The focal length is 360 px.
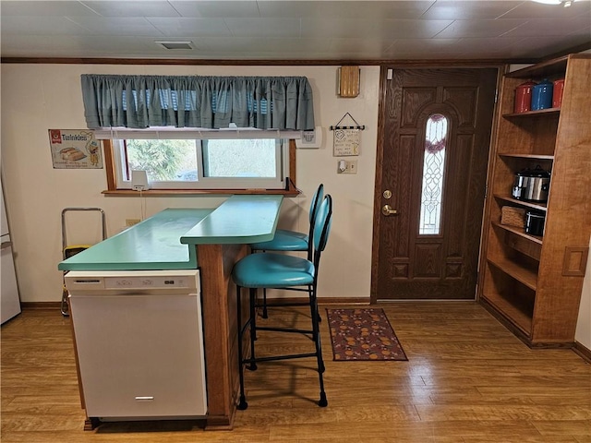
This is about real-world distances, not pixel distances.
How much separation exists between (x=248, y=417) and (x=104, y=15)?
7.51 ft

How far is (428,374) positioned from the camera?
7.70ft

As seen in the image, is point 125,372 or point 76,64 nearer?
point 125,372

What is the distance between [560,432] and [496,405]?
299 mm

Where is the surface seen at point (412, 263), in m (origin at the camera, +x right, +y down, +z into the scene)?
(1.08, 0.39, 3.37)

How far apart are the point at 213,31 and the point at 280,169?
1.24 meters

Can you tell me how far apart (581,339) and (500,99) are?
6.24ft

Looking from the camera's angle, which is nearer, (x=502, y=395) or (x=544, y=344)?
(x=502, y=395)

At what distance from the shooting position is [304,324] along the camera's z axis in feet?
9.80

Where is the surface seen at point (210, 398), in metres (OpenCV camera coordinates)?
(-0.44, 0.92, 1.89)

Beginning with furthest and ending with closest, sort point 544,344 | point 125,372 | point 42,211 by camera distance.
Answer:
point 42,211, point 544,344, point 125,372

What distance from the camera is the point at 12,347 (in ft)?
8.75

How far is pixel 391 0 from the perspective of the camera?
1.71 m

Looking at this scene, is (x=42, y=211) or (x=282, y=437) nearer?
(x=282, y=437)

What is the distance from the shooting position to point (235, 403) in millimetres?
2057

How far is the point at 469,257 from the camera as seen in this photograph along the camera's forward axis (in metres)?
3.37

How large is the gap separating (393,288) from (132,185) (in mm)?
2509

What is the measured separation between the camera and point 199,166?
10.3ft

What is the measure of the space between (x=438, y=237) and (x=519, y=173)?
831mm

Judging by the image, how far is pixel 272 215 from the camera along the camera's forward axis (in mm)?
2133

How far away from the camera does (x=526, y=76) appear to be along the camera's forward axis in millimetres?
2869

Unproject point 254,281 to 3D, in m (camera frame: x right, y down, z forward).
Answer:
(-0.21, 0.31, 1.87)

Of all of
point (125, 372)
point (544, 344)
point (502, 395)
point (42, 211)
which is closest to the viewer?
point (125, 372)
